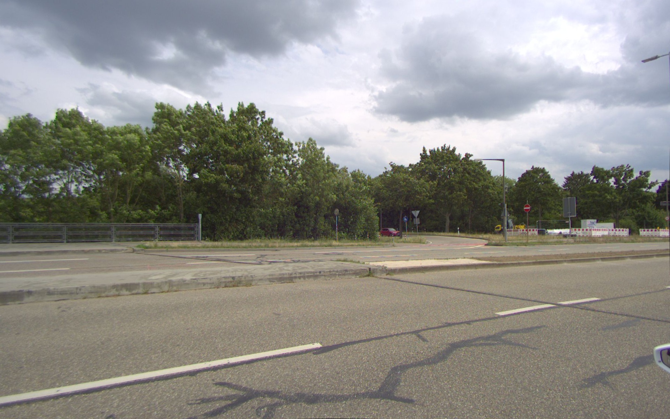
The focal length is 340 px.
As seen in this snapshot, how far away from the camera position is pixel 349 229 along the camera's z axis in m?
33.8

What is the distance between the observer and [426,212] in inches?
2940

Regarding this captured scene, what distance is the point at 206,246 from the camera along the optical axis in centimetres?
1823

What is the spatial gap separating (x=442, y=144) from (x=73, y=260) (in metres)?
56.5

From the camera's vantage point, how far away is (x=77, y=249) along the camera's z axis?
15496 millimetres

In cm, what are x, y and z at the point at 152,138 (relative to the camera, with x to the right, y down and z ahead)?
(-1127, -430, 2089)

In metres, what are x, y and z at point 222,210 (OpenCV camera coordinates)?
(-7.84, -0.14, 23.52)

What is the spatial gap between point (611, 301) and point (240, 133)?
67.7 ft

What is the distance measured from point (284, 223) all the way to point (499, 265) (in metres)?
18.7

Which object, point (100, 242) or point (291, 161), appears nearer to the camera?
point (100, 242)

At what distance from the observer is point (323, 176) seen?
2695 centimetres

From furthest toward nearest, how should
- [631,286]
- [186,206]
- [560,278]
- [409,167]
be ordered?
[409,167] > [186,206] > [560,278] > [631,286]

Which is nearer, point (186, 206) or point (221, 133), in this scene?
point (221, 133)

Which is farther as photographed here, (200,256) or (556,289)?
(200,256)

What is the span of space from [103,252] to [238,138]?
10368mm

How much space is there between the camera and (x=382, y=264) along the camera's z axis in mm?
8767

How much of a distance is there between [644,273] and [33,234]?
101 ft

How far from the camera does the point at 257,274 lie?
23.3 feet

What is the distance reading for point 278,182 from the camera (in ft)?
79.4

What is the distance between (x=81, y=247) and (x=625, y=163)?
73.7 m

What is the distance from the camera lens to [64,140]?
18222mm

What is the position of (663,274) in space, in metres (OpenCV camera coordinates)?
(9.11, 1.67, 9.59)

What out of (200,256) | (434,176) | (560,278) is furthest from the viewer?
(434,176)
